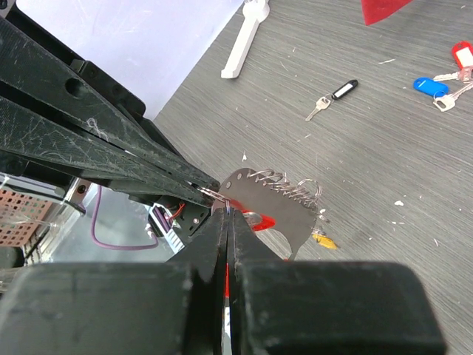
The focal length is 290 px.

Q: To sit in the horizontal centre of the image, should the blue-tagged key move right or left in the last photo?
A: left
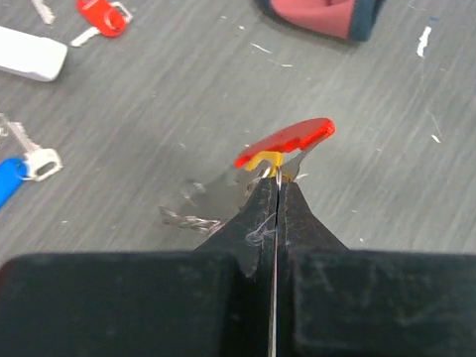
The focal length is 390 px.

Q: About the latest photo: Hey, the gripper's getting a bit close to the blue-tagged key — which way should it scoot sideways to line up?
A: left
